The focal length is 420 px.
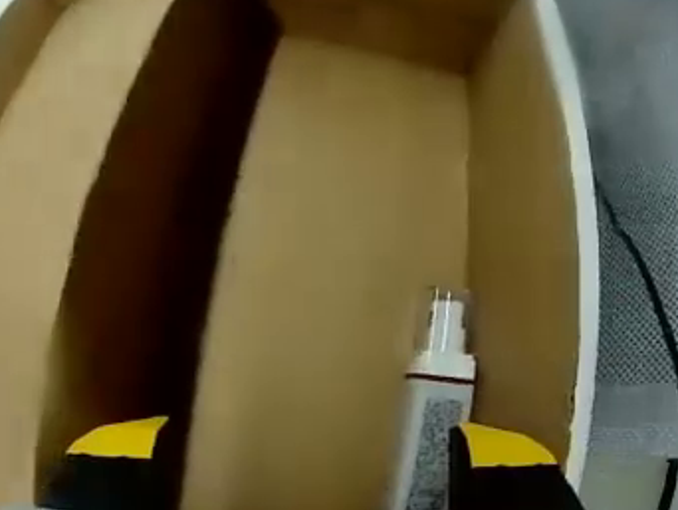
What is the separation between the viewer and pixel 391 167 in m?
0.218

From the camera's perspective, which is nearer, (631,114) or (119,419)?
(119,419)

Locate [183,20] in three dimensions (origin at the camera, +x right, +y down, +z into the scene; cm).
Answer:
(-6.1, -9.3, 13.9)

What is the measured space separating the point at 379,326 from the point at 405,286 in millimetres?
23

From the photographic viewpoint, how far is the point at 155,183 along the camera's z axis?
0.146m

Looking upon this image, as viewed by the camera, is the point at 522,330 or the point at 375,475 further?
the point at 375,475

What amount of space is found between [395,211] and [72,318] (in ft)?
0.515

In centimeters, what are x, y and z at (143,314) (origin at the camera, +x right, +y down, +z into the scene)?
(-7.5, 2.4, 14.8)

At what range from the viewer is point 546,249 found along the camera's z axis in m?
0.141

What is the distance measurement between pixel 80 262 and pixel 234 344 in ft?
0.301

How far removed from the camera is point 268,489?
0.551 feet

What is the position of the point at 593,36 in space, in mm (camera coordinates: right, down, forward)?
(232, -189, 285)

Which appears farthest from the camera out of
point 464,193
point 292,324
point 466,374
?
point 464,193

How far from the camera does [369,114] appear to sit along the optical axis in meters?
0.225

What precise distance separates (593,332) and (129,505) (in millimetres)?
244

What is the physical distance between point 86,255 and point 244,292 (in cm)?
9.0

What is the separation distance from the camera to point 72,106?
0.131 metres

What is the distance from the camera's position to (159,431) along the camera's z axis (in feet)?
0.302

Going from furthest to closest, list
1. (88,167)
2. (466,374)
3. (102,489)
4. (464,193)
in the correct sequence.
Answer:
(464,193)
(466,374)
(88,167)
(102,489)

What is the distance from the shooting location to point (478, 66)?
0.728ft

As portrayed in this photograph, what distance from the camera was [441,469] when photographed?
0.154 meters

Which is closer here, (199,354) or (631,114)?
(199,354)

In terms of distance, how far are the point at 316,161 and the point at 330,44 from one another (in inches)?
3.25
